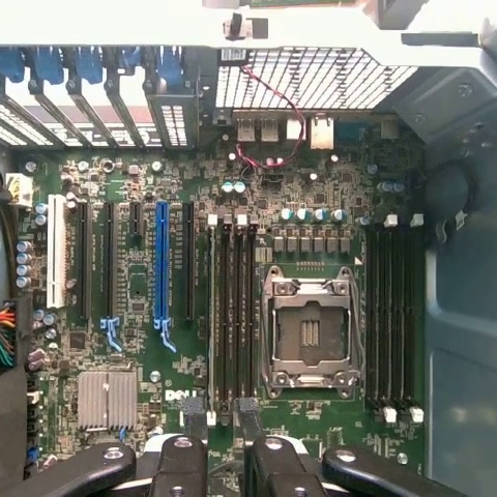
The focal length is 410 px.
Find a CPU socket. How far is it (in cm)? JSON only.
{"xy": [309, 341], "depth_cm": 32.1}
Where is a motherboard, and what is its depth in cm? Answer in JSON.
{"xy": [198, 273], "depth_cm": 32.4}
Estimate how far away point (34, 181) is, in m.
0.325
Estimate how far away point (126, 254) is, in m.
0.324
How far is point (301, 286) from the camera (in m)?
0.319
